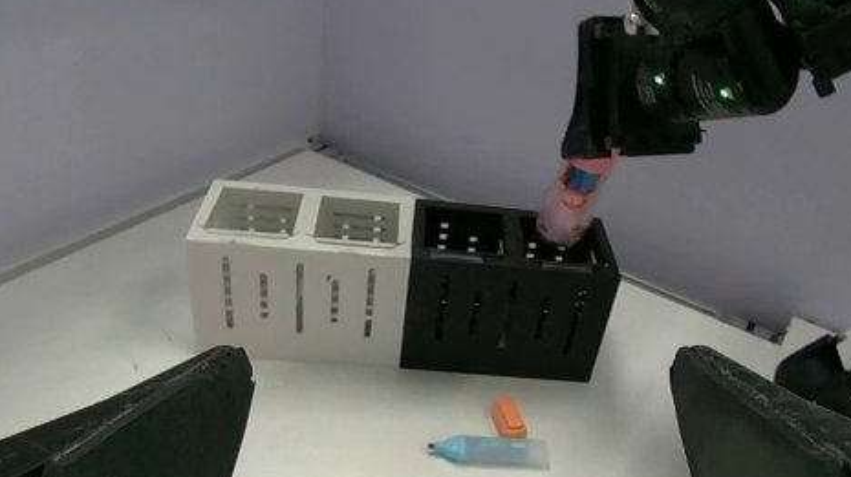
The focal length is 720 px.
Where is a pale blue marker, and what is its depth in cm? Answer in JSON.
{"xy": [463, 448], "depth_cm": 60.2}
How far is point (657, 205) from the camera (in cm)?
87.7
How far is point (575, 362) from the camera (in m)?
0.692
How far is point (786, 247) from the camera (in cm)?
82.0
